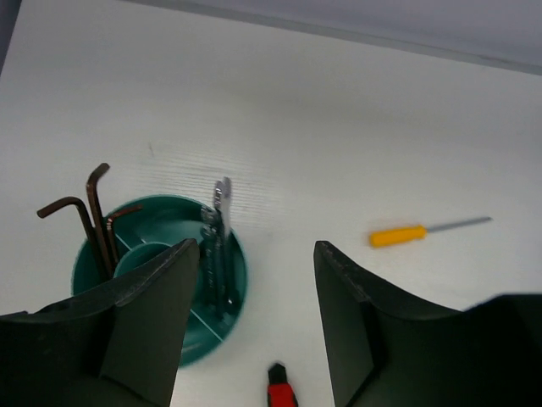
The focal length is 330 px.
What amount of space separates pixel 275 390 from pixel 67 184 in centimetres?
32.6

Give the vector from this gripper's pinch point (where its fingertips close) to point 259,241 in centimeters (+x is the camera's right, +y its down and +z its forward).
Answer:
(-0.4, 2.1, 23.4)

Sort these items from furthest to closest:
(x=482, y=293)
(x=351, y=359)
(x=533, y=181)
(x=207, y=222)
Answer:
(x=533, y=181), (x=482, y=293), (x=207, y=222), (x=351, y=359)

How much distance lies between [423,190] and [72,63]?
1.507 feet

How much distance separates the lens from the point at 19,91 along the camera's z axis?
391mm

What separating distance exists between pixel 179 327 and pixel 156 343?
26 mm

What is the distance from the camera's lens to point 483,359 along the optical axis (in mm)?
40

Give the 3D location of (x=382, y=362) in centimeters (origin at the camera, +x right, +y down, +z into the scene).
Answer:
(2.2, 3.0, 6.4)

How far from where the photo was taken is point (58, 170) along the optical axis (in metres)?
0.38

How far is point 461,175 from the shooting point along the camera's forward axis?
415 millimetres

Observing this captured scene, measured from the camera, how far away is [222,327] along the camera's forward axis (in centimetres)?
28.3

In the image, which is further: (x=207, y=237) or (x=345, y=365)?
(x=207, y=237)

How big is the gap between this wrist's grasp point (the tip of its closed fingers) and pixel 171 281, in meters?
0.05

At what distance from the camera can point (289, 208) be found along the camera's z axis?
1.287 feet

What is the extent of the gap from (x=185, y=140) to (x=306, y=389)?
0.32 m

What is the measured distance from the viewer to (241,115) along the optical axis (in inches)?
15.99

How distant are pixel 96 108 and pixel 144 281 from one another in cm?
37.3

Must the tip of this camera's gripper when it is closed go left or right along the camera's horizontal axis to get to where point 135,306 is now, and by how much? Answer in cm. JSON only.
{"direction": "left", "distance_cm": 2.8}

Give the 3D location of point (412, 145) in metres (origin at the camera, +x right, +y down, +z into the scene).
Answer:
(0.182, -0.080, 0.417)

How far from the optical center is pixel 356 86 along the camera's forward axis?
0.42 metres

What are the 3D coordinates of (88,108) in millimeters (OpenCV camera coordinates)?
(-215, -121, 394)

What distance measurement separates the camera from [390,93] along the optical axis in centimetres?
42.6

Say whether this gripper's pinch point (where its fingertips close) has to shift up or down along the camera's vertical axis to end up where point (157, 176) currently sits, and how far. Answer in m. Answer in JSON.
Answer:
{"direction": "up", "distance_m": 0.054}

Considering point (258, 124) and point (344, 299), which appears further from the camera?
point (258, 124)

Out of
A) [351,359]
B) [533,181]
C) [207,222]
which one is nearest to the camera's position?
[351,359]

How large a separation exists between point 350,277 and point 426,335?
1.96 inches

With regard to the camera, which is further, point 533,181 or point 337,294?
point 533,181
